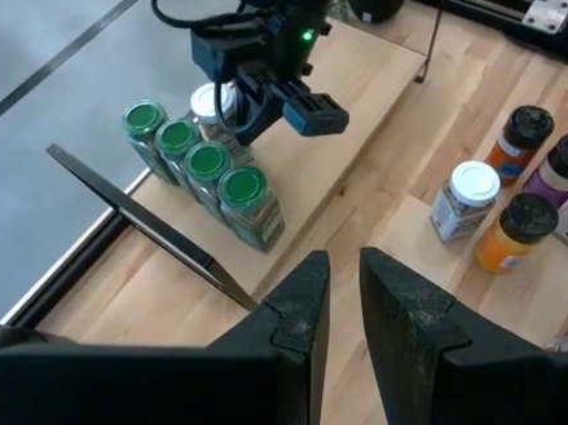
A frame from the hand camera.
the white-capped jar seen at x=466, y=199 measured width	51 millimetres.
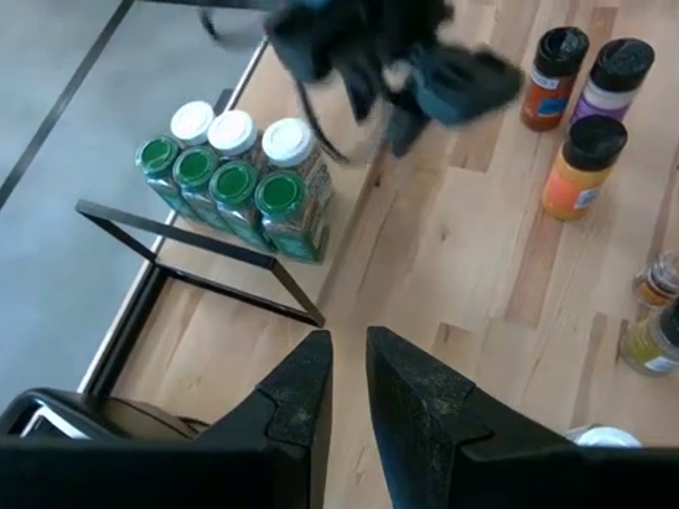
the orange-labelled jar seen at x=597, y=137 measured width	46 millimetres.
